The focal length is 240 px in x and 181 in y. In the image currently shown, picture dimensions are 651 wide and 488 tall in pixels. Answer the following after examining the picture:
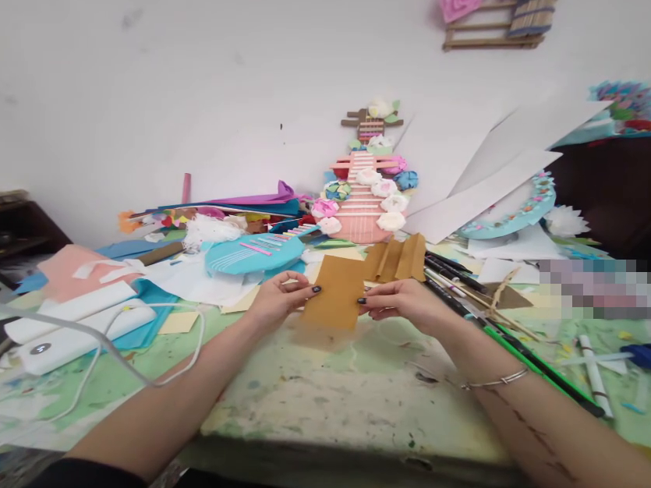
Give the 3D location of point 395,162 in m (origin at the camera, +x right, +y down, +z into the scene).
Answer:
(0.196, -0.303, 0.709)

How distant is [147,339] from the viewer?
1.208 ft

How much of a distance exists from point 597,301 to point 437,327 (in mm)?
356

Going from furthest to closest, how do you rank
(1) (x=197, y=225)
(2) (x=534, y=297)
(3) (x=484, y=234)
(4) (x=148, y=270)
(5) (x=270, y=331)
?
1. (1) (x=197, y=225)
2. (3) (x=484, y=234)
3. (4) (x=148, y=270)
4. (2) (x=534, y=297)
5. (5) (x=270, y=331)

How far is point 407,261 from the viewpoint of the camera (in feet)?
1.685

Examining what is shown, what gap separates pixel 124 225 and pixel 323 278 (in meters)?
0.828

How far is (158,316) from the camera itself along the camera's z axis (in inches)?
15.94

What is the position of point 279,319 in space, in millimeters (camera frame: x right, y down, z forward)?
(-63, 138, 328)

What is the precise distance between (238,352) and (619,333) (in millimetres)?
524

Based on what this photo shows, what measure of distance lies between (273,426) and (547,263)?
0.557m

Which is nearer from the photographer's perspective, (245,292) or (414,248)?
(245,292)

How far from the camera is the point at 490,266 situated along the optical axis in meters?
0.502

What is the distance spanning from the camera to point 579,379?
0.886ft

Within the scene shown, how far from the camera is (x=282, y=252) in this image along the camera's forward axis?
20.52 inches

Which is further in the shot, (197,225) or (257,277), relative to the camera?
(197,225)

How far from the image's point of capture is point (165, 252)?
62.6 cm

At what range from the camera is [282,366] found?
30.7 cm

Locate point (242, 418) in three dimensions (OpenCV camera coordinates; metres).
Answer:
(-0.090, 0.252, 0.251)

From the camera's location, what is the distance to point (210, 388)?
0.834ft

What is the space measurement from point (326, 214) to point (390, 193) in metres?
0.179

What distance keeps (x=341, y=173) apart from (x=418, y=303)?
0.588 m

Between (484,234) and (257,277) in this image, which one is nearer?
(257,277)

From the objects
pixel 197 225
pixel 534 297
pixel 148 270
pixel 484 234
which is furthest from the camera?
pixel 197 225
